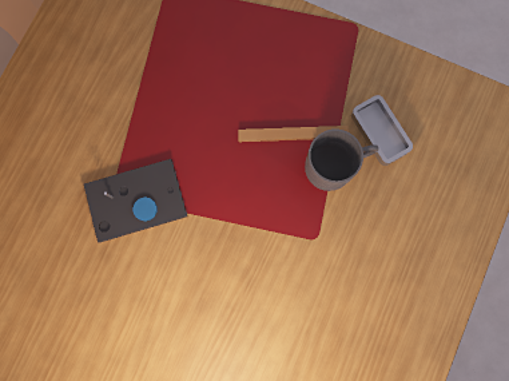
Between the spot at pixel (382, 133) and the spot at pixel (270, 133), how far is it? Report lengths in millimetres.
223mm
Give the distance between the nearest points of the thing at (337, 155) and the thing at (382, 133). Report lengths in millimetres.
14mm
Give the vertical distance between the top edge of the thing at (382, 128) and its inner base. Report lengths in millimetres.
21mm
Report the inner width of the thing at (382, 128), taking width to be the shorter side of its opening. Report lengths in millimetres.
51mm
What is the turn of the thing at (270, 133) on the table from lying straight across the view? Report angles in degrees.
2°
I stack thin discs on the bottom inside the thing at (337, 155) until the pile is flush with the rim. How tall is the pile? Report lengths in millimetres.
107mm
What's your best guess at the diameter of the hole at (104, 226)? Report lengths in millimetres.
22mm
